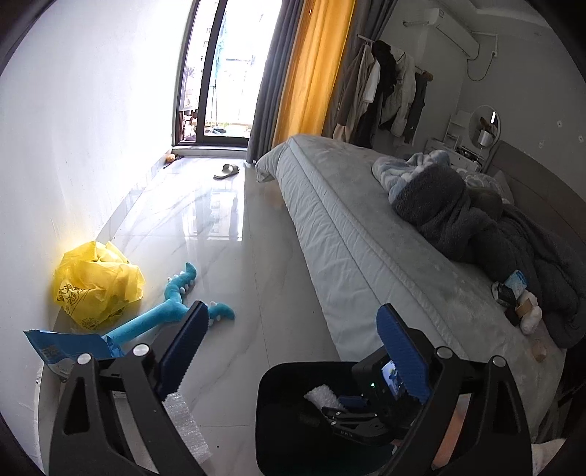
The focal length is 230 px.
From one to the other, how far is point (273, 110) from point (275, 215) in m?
0.945

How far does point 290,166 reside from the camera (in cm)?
94.6

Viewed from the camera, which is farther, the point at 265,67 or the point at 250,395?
the point at 265,67

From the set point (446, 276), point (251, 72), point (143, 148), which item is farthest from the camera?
point (251, 72)

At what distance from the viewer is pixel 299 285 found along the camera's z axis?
867 millimetres

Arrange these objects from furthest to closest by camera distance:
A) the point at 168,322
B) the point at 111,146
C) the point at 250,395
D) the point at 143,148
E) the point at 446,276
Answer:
the point at 143,148 → the point at 111,146 → the point at 168,322 → the point at 250,395 → the point at 446,276

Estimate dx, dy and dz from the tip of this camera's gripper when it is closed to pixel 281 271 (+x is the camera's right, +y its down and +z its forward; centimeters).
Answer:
(-3.9, 8.1, 78.0)

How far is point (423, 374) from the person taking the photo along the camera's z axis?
6.0 cm

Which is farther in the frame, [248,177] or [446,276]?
[248,177]

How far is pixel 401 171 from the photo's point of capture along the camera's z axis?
550mm

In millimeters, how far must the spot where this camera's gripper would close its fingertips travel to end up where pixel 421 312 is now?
268

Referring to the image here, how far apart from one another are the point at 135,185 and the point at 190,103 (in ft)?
3.702

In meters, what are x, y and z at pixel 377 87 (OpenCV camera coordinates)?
(0.671, -1.216, 1.358)

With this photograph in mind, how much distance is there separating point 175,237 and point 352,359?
88.3 cm

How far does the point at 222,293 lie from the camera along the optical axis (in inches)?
30.06

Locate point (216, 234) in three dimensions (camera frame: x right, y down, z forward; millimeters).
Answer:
(-348, -42, 1015)

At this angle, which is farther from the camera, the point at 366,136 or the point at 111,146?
the point at 366,136

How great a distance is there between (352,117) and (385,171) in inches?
49.10

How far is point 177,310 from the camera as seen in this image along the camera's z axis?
61.0 centimetres

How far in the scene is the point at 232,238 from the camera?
3.339 feet

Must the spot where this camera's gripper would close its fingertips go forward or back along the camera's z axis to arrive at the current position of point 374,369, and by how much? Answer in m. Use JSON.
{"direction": "forward", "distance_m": 0.053}

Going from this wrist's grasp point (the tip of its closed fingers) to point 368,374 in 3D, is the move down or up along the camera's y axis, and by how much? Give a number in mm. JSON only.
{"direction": "down", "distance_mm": 91}

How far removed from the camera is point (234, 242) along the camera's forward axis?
995 mm

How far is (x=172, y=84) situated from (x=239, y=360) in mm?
2002

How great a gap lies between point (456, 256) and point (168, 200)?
1.349 meters

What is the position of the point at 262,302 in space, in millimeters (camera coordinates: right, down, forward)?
(-99, 209, 769)

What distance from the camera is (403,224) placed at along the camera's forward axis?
19.11 inches
